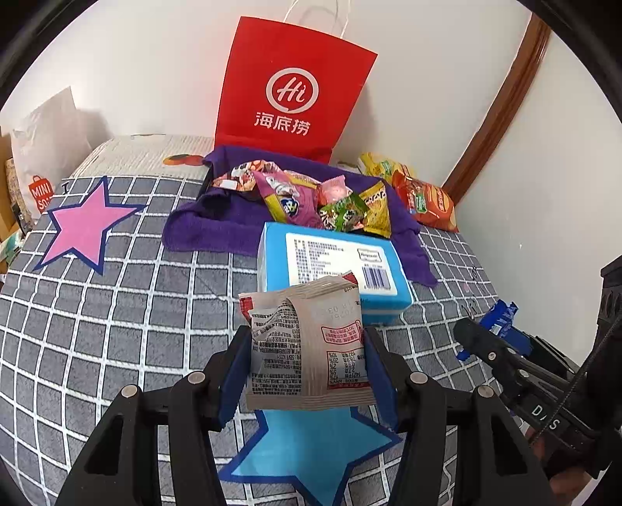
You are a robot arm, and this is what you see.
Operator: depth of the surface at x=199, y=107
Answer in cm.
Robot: Depth: 37.3 cm.
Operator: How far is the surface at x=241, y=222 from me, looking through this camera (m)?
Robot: It's roughly 0.292 m from the lens.
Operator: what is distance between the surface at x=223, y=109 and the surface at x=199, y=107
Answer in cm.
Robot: It comes to 12.9 cm.
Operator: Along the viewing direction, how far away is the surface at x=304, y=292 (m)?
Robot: 0.124 m or so.
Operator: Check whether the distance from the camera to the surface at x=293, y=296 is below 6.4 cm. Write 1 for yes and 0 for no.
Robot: 0
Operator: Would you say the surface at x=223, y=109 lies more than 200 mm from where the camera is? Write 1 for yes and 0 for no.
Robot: 1
